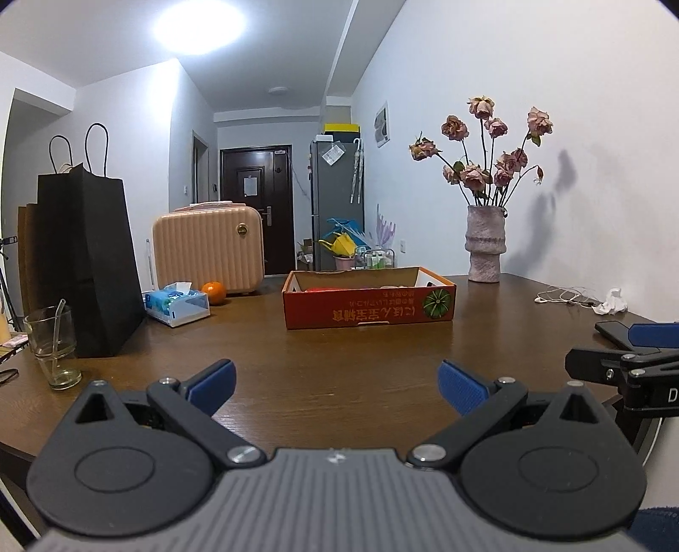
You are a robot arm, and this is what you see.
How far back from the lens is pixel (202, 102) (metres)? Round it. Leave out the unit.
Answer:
3.50
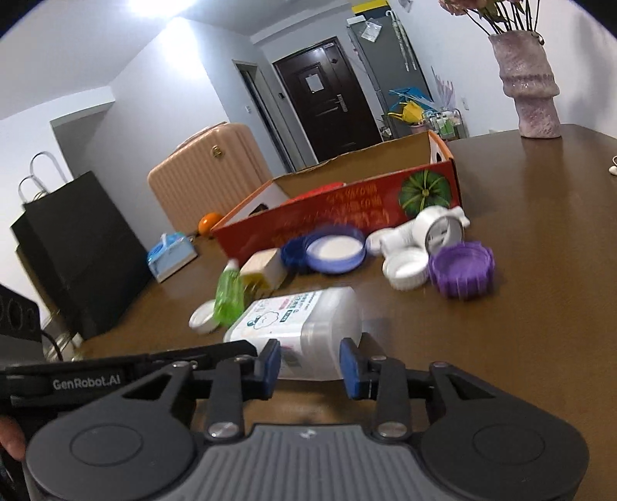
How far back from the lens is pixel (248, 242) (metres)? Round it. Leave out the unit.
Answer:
0.38
